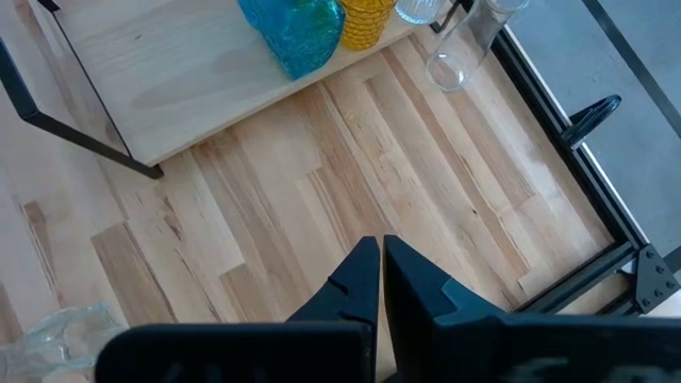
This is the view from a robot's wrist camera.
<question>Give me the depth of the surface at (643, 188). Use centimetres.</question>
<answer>143.1 cm or so.</answer>
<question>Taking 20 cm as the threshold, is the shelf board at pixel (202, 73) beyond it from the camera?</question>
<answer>Yes</answer>
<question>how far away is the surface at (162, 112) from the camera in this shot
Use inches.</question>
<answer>The camera is 14.0 in from the surface at (162, 112).</answer>
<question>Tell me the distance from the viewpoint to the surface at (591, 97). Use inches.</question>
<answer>I'd say 58.2 in.</answer>
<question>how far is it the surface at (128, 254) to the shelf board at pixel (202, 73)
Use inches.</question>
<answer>It's about 8.3 in.</answer>
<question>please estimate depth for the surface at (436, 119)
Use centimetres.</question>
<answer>About 43.9 cm from the camera.</answer>
